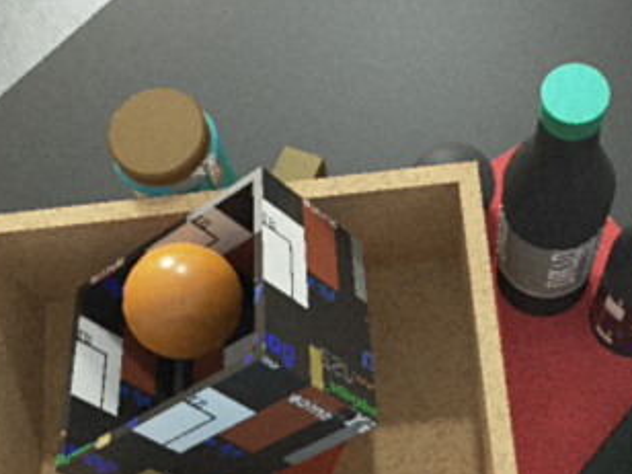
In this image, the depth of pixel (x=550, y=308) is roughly 26in.
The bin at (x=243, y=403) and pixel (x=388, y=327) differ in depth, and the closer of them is the bin at (x=243, y=403).
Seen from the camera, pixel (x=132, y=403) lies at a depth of 25in.
